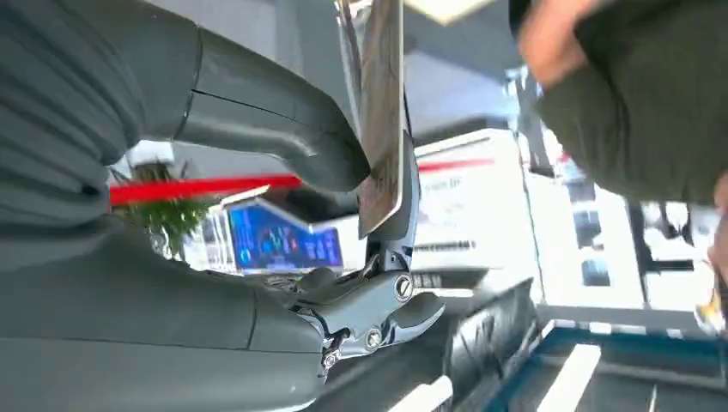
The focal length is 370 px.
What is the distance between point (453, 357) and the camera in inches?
105.56

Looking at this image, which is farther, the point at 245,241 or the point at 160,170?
the point at 245,241

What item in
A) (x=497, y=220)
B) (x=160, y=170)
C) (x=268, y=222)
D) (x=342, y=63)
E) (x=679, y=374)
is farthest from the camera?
(x=268, y=222)

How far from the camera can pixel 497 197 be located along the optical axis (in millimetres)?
5338

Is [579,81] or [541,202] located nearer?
[579,81]

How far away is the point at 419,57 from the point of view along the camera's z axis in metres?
2.725

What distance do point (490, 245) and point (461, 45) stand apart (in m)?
3.517

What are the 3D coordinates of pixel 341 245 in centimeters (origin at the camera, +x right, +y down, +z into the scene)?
(-48.0, 74.1, 752.8)

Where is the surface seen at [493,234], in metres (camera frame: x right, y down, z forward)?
(1.875, 0.386, 5.431)

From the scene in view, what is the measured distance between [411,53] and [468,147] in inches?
123.55

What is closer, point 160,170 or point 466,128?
point 160,170

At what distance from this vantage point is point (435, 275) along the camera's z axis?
20.041 feet

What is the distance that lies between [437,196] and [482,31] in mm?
3624

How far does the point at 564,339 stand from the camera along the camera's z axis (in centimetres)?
404.0

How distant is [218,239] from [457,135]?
7690 mm

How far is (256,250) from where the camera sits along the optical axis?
947.5 centimetres

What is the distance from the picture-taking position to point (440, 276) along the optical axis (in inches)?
238.10

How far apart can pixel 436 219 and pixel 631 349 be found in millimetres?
3033

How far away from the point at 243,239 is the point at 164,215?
748.7 centimetres

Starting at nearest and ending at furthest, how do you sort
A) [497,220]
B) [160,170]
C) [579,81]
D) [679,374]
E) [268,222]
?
[579,81] < [160,170] < [679,374] < [497,220] < [268,222]

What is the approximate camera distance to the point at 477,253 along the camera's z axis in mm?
5602

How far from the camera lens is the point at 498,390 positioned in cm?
334.8

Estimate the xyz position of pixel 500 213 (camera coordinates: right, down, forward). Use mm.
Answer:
(1940, 70, 5331)
